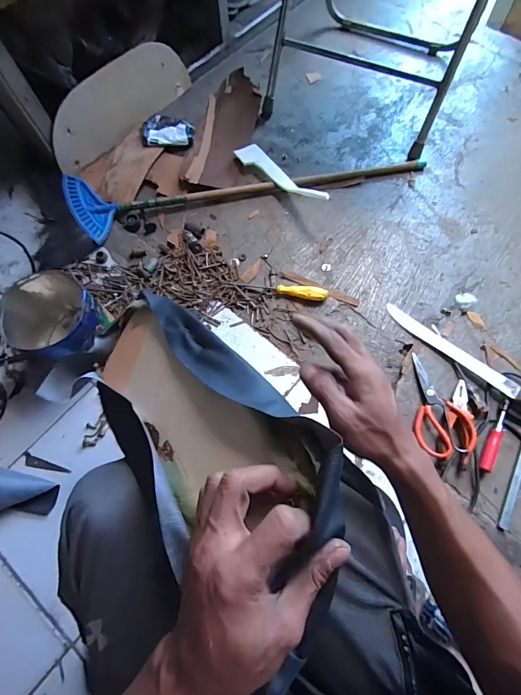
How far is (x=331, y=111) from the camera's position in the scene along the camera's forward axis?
96.9 centimetres

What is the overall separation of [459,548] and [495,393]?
49.3 centimetres

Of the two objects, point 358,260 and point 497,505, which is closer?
point 497,505

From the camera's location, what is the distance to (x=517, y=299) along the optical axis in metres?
0.77

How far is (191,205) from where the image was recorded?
34.49 inches

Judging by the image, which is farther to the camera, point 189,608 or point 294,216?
point 294,216

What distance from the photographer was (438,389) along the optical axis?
71.9 centimetres

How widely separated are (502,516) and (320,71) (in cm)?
114.1

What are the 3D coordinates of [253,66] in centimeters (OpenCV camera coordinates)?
(-1.8, -78.4, 102.1)

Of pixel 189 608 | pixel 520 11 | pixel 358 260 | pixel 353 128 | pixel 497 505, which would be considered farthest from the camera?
pixel 520 11

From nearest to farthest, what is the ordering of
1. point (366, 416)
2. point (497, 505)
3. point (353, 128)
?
point (366, 416) → point (497, 505) → point (353, 128)

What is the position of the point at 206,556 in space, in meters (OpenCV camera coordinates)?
(-0.033, 0.130, 0.230)

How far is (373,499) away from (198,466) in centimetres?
17.3

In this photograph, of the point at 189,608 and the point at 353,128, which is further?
the point at 353,128

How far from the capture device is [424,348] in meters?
0.75

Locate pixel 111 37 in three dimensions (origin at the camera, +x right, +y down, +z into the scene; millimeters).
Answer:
(-351, -733, 868)

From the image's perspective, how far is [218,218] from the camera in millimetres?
875

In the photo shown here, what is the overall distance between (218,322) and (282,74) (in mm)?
733

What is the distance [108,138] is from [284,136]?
17.74 inches

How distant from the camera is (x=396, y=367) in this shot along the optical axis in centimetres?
73.7

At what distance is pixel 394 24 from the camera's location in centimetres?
104.3

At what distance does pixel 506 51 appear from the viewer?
103.2 centimetres

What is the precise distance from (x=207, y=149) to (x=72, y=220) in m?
0.38
